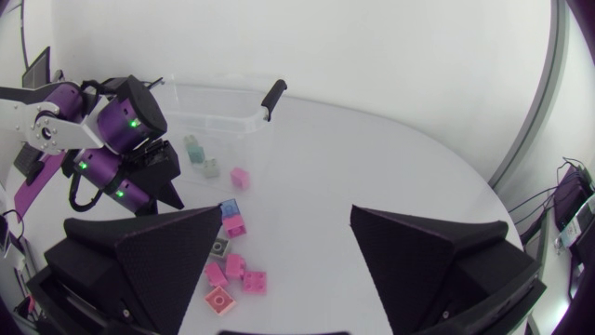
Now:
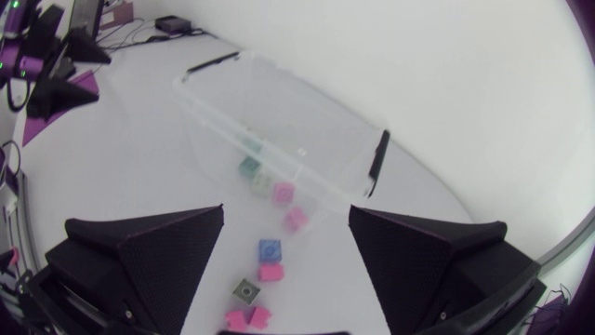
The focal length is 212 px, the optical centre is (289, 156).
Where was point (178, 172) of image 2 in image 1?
hidden
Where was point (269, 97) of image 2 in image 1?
[196, 101]
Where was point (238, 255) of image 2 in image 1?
hidden
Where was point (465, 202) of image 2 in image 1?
[417, 126]
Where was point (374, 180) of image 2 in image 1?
[268, 108]
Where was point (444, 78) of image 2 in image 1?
[340, 30]
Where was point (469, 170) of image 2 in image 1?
[403, 96]
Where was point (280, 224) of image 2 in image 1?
[230, 188]
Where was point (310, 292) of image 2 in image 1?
[278, 236]
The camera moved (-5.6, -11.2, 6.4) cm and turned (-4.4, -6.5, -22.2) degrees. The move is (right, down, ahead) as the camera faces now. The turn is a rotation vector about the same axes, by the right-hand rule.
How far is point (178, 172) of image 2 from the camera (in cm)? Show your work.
In image 1: hidden, so can't triangulate
Estimated depth ≈ 35.5 cm
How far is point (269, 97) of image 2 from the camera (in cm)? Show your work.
In image 1: (196, 101)
Lens distortion: too large to triangulate
Estimated depth ≈ 38.4 cm
